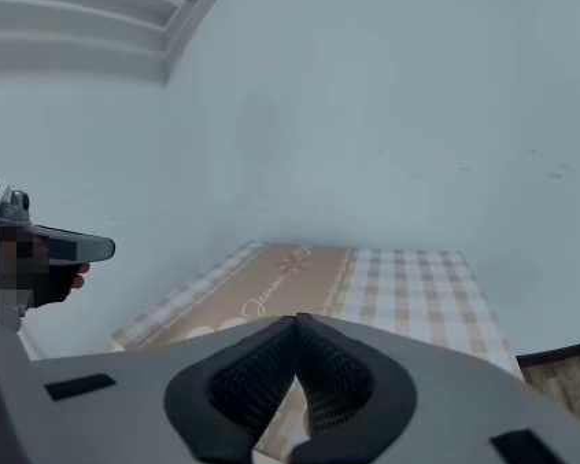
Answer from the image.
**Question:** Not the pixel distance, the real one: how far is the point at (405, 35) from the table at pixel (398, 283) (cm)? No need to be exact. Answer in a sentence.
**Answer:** As the crow flies, the point at (405, 35) to the table at pixel (398, 283) is 78 cm.

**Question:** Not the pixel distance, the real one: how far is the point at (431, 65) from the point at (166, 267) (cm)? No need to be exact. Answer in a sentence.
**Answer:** As the crow flies, the point at (431, 65) to the point at (166, 267) is 141 cm.

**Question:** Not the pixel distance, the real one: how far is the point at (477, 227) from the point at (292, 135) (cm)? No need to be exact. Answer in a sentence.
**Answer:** As the crow flies, the point at (477, 227) to the point at (292, 135) is 74 cm.

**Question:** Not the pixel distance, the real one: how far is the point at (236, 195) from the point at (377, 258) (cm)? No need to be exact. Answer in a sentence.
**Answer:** As the crow flies, the point at (236, 195) to the point at (377, 258) is 65 cm.

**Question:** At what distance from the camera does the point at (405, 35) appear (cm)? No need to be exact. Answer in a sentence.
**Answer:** The distance from the camera to the point at (405, 35) comes out to 45 cm.

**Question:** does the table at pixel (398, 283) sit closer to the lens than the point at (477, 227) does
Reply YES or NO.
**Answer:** YES

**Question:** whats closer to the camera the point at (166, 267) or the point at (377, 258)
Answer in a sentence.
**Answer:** Checking the point at (166, 267) against the point at (377, 258), the one with less depth is the point at (377, 258).

